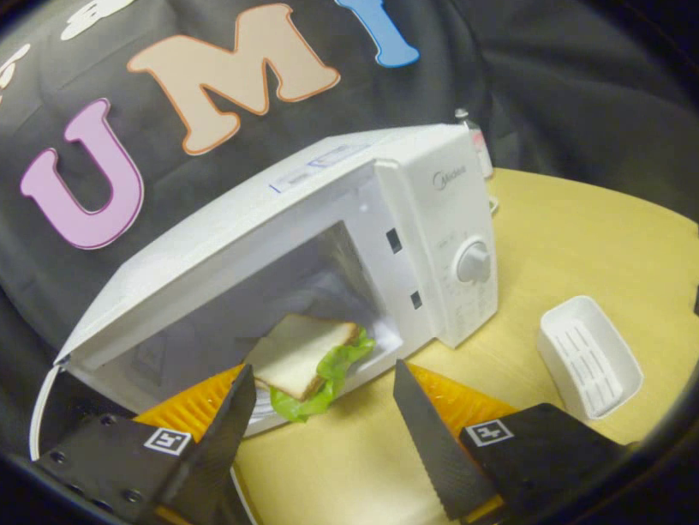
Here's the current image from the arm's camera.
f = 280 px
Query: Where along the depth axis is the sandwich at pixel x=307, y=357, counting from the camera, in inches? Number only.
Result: 10.3
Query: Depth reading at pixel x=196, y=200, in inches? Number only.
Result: 17.3
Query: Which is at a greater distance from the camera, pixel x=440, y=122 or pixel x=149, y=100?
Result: pixel x=440, y=122
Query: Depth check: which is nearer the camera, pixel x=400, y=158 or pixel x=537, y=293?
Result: pixel x=400, y=158
